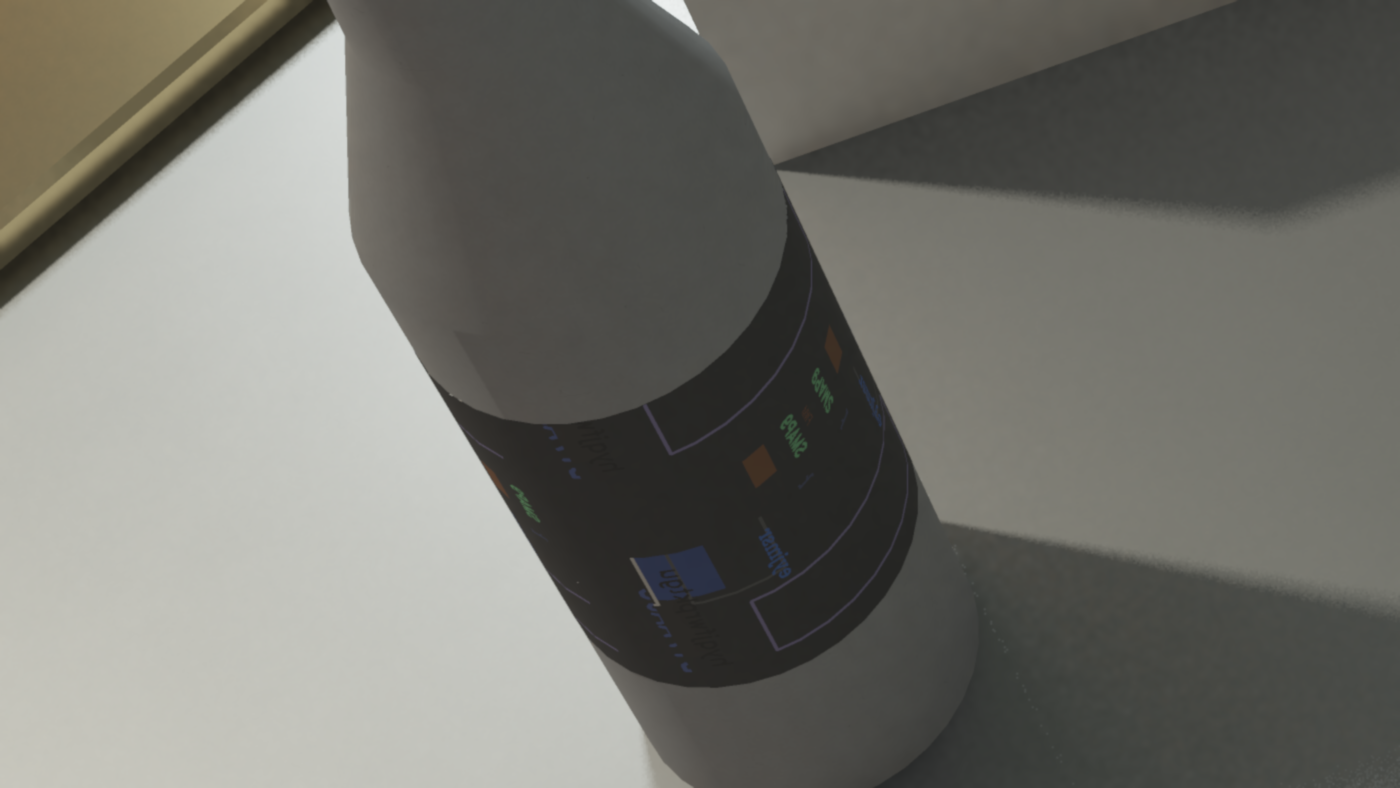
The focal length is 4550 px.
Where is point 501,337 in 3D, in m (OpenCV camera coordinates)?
(-0.028, -0.008, 0.642)

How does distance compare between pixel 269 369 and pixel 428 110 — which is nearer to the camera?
pixel 428 110

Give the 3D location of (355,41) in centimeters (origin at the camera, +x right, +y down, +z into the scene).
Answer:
(-4.7, -4.8, 61.9)

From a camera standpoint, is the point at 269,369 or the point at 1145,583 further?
the point at 269,369

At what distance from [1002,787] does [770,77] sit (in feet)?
0.473

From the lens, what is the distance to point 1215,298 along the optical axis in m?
0.781

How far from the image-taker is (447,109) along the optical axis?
620 mm

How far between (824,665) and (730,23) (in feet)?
0.442

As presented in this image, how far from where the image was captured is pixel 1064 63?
0.821m

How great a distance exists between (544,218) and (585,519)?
0.220 feet

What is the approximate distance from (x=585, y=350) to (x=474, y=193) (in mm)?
31

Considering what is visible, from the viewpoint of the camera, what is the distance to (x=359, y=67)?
2.053 ft

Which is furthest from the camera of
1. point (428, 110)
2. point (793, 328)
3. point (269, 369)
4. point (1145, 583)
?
point (269, 369)

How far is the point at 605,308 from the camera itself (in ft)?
2.094

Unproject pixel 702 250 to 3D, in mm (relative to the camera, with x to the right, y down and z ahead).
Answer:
(0, -20, 643)

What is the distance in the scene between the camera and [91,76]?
87.5 cm

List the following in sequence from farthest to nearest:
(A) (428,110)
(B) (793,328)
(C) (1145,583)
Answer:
(C) (1145,583)
(B) (793,328)
(A) (428,110)

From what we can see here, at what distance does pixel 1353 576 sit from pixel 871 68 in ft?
0.447

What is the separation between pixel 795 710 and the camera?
0.723 m

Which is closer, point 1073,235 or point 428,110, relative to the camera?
point 428,110

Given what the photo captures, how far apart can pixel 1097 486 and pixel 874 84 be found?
9.4 cm

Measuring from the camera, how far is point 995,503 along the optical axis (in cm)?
77.0

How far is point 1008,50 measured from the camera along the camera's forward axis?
2.676ft
